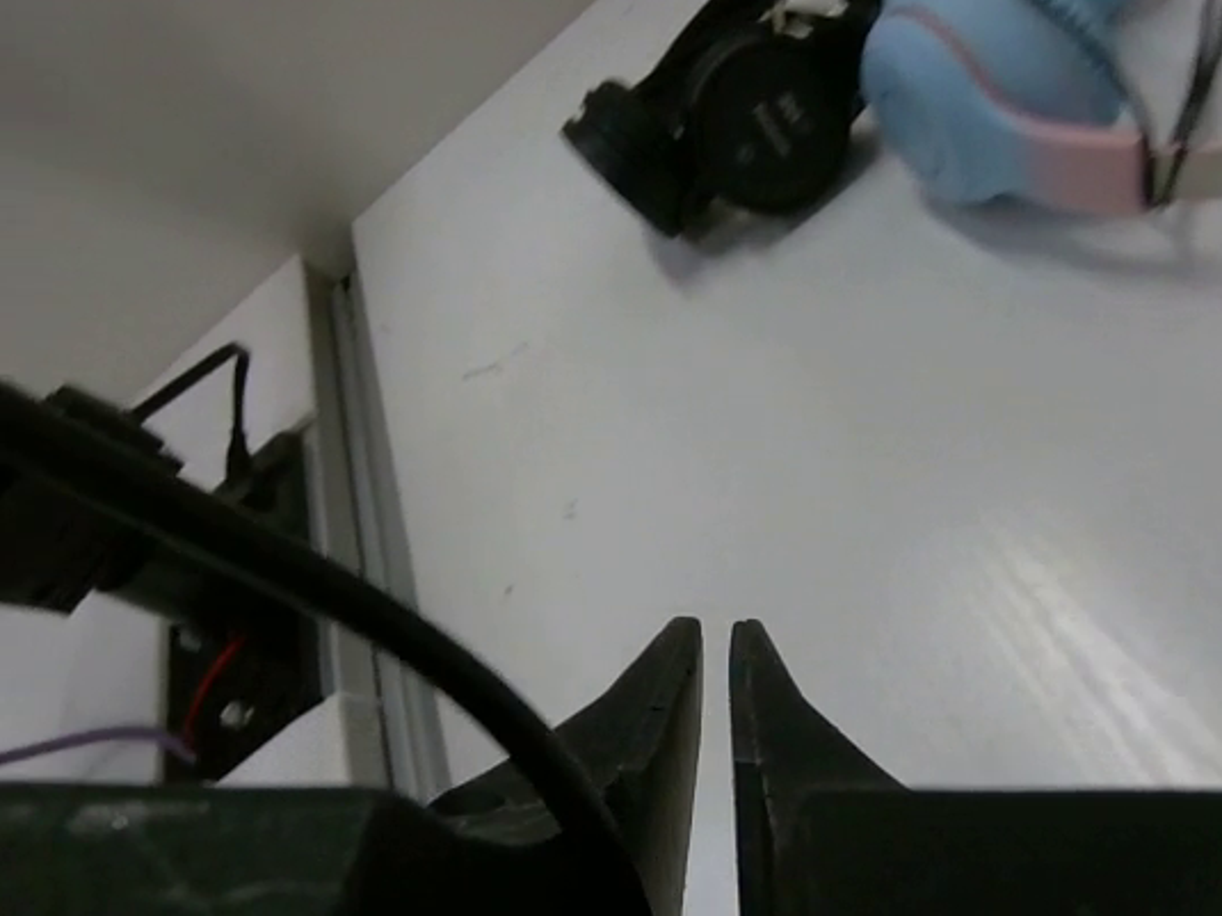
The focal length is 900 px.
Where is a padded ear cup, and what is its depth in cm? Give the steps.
Location: (953, 53)
Opposite edges: (864, 93), (1120, 93)
Size in pixels = 1120 - 864 = 256 px
Actual size: about 8.3 cm
Depth = focal length * actual size / size in pixels = 900 * 8.3 / 256 = 29.2 cm
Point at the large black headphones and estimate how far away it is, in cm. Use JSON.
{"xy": [741, 115], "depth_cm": 34.6}
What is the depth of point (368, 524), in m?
0.456
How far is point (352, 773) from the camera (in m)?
0.349
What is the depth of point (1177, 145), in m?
0.241
